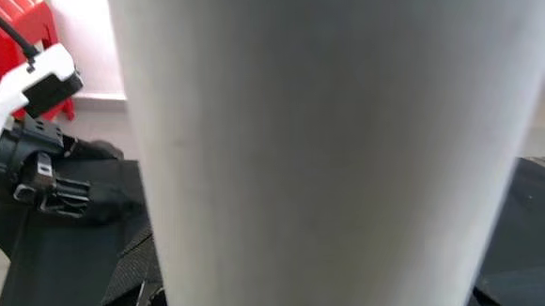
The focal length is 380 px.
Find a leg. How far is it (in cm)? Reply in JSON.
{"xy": [319, 117], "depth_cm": 4.4}
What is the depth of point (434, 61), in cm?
4.1
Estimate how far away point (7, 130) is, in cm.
27.3
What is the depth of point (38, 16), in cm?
93.8
